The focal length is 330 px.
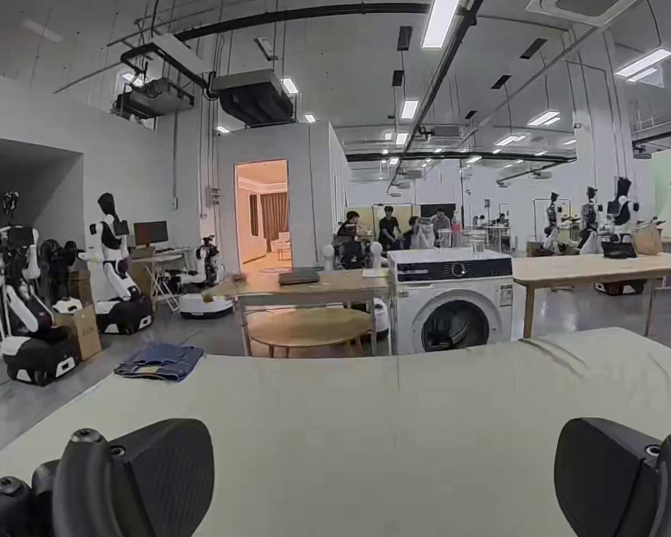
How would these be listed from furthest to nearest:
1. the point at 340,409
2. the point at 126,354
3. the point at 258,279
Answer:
the point at 126,354, the point at 258,279, the point at 340,409

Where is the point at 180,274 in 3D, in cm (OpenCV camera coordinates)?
(-188.2, 7.5, 379.0)

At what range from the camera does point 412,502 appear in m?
0.458

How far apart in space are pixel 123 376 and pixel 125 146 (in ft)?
17.069

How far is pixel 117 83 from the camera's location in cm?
464.2

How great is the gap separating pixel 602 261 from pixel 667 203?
3.573 meters

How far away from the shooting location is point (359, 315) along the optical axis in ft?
7.137

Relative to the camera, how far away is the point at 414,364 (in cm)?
103.1

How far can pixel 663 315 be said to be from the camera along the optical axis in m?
2.251

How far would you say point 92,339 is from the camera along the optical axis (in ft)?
8.499

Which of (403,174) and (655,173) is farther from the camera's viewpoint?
(403,174)

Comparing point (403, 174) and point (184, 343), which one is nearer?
point (184, 343)

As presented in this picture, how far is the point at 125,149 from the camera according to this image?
4.654 meters

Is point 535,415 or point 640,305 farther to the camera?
point 640,305

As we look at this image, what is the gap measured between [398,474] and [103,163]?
5587 millimetres

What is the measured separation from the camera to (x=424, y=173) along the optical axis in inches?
305.13

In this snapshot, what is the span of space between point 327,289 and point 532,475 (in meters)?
1.252

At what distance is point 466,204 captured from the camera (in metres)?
7.550

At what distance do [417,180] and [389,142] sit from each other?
1473 millimetres

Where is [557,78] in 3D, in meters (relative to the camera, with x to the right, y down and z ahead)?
(4.998, -4.464, 5.704)

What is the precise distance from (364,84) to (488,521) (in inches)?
372.22

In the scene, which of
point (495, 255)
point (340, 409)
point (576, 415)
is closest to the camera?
point (576, 415)

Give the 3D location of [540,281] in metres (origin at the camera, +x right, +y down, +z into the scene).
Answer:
(0.975, 0.069, 1.390)
